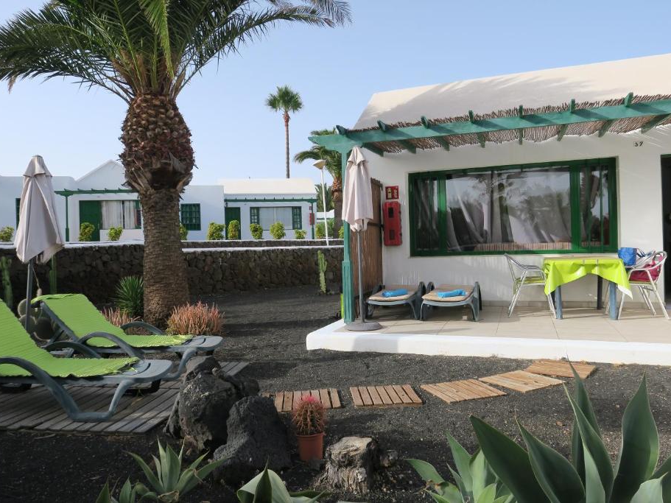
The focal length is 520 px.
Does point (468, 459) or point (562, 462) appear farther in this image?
point (468, 459)

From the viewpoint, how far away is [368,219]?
23.6 feet

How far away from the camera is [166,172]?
8.13 meters

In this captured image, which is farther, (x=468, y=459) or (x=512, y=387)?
(x=512, y=387)

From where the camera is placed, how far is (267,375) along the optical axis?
17.8 feet

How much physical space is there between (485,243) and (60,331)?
6407 mm

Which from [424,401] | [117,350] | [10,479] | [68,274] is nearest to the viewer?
[10,479]

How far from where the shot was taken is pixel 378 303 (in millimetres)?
7176

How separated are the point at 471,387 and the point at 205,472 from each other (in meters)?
2.86

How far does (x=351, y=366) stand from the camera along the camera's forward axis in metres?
5.64

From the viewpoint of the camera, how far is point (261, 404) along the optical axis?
337 cm

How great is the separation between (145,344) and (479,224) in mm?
5732

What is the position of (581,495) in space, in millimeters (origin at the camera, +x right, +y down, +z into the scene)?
(567, 563, 1227)

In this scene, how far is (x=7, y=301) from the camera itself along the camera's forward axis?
945cm

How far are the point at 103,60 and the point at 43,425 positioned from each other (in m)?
6.42

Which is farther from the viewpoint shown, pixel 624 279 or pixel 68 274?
pixel 68 274

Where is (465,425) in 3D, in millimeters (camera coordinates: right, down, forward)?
(928, 1239, 3765)

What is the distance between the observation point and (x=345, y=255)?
7097mm

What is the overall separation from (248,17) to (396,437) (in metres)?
7.15

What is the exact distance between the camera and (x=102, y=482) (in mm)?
3001

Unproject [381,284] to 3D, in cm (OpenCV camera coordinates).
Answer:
(76, 54, 859)

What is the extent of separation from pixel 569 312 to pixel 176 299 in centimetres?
602

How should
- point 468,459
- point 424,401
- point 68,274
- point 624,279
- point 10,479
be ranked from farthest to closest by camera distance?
1. point 68,274
2. point 624,279
3. point 424,401
4. point 10,479
5. point 468,459
